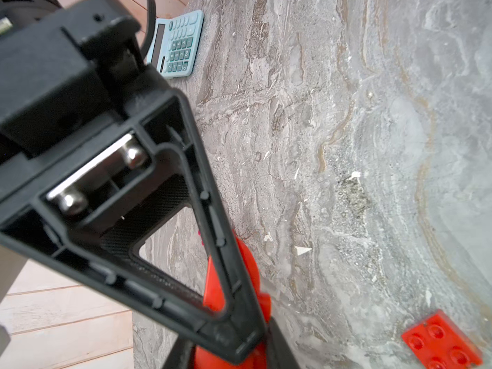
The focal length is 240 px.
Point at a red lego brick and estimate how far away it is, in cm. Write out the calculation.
Location: (444, 349)
Edges: (423, 364), (462, 332)
Apparent size = sqrt((462 - 423)^2 + (364 - 332)^2) = 50 px
Actual size: about 3.4 cm
Depth = focal length * actual size / apparent size = 240 * 3.4 / 50 = 16.3 cm
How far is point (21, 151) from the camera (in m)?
0.061
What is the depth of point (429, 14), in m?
0.203
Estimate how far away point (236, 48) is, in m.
0.383
